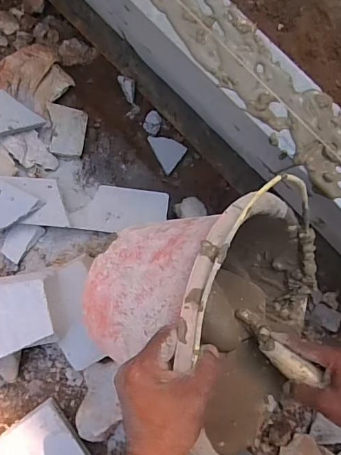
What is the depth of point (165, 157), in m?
1.09
